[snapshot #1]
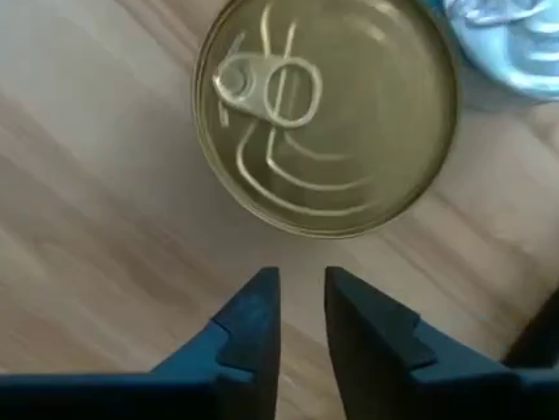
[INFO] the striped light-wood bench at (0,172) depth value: 0.150 m
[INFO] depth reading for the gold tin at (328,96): 0.136 m
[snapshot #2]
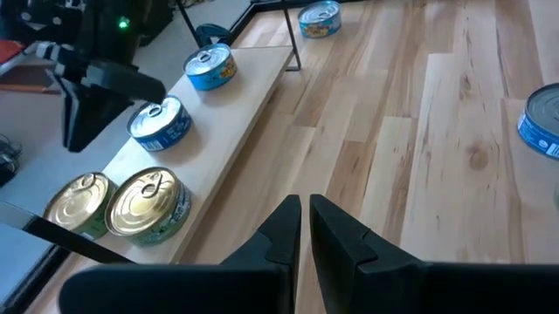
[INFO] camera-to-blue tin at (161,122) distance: 0.386 m
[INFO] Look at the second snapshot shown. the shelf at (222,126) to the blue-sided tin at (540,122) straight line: 0.363 m
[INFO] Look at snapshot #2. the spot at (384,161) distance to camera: 0.340 m
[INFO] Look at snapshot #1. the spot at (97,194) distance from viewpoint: 0.156 m
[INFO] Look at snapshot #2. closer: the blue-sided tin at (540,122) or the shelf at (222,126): the blue-sided tin
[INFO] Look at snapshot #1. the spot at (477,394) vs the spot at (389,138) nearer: the spot at (477,394)
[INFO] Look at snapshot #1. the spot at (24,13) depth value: 0.148 m
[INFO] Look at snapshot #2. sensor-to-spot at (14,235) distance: 1.776 m
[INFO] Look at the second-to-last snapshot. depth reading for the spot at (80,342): 0.158 m
